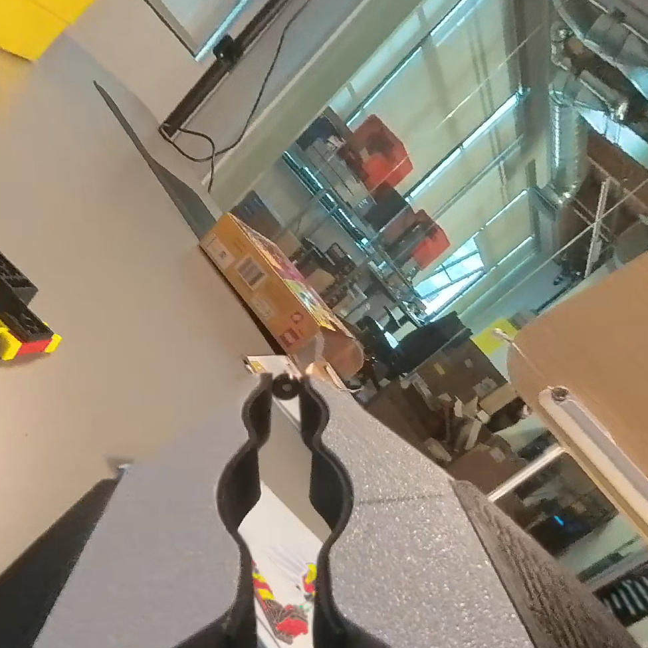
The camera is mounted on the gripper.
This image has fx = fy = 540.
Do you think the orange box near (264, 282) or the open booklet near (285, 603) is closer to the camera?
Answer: The open booklet sits closer.
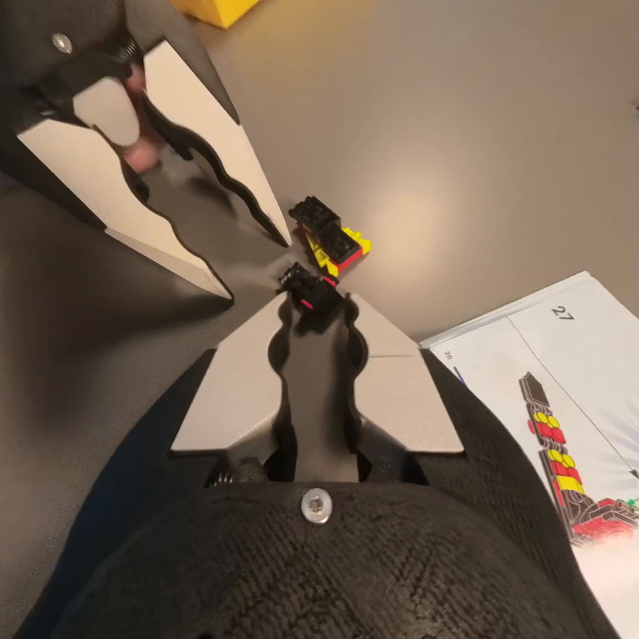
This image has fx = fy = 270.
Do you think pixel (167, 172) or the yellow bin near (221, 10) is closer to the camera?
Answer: Pixel (167, 172) sits closer.
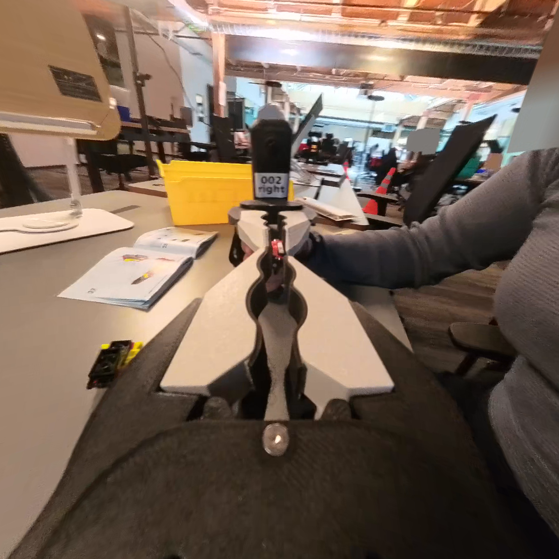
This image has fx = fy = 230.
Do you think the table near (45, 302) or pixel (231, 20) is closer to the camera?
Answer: The table near (45, 302) sits closer.
